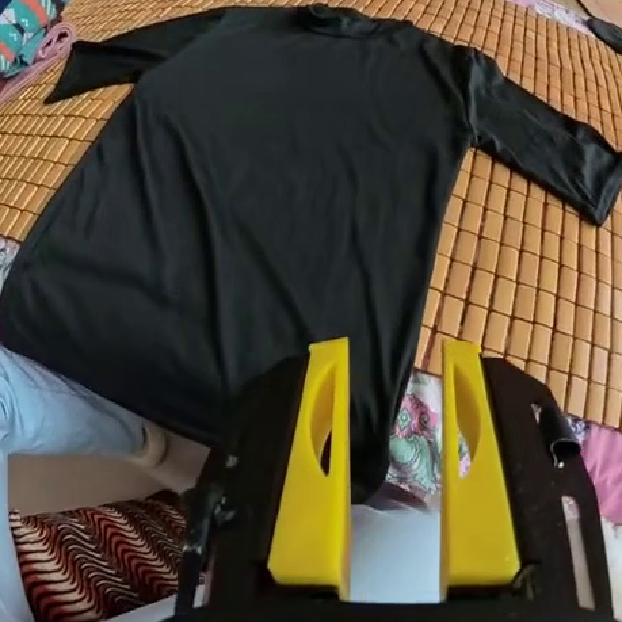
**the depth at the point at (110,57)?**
572 mm

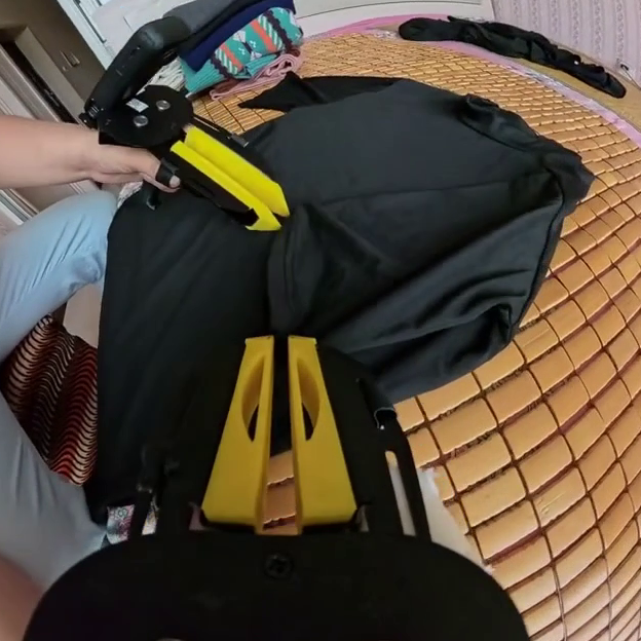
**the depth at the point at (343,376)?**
95 mm

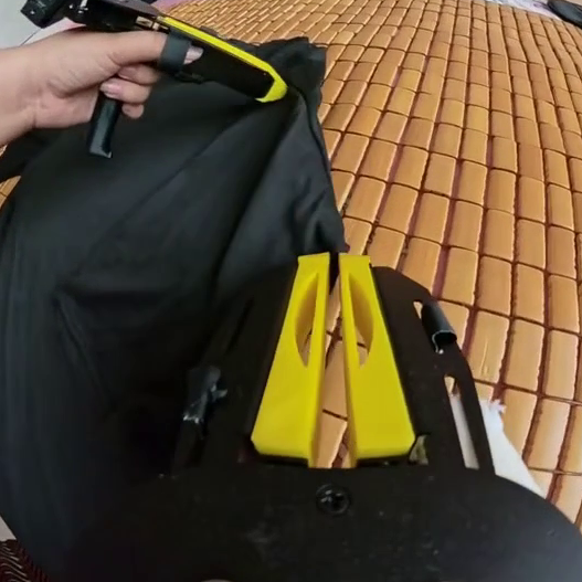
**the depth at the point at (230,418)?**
68 mm

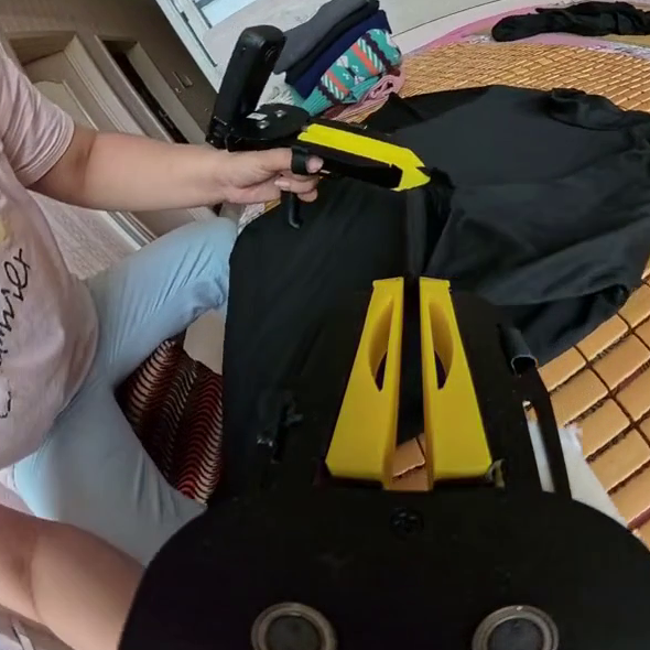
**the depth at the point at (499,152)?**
315 mm

